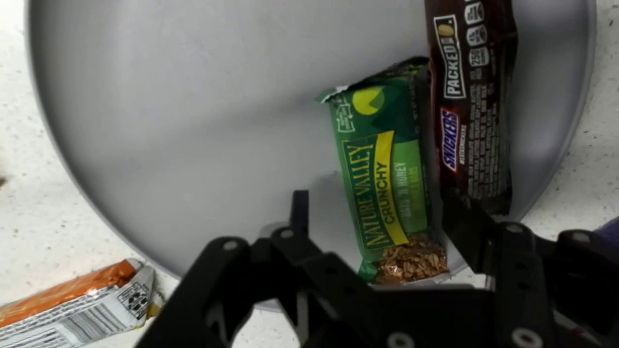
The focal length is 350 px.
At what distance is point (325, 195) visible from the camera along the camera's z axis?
20.6 centimetres

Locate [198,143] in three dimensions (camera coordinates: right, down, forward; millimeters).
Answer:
(-63, -17, 195)

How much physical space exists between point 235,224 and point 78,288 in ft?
0.34

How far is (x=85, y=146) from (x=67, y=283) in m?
0.10

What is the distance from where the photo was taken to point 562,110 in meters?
0.18

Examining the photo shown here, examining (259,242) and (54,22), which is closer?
(259,242)

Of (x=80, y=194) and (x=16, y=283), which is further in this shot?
(x=16, y=283)

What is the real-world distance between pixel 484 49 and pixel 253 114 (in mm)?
112

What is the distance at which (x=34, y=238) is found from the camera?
22.5 cm

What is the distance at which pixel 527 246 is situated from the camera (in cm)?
11.5

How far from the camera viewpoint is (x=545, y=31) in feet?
0.55

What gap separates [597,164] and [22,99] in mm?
317

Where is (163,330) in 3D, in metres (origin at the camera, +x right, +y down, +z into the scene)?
(-0.034, 0.036, 0.082)

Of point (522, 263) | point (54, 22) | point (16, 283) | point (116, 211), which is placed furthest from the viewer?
point (16, 283)

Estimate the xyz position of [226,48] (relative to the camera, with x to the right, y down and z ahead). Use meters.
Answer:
(-0.043, -0.063, 0.175)

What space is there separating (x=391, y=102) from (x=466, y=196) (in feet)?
0.18

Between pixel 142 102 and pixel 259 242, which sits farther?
pixel 142 102

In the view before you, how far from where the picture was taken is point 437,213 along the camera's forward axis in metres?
0.20

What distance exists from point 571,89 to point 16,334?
0.34 m

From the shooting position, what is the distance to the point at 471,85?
0.15m

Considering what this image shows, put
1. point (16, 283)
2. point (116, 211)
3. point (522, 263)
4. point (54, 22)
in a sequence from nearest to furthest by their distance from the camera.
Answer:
point (522, 263) < point (54, 22) < point (116, 211) < point (16, 283)

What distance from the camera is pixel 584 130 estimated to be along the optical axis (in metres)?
0.19

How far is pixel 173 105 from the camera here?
0.19 meters
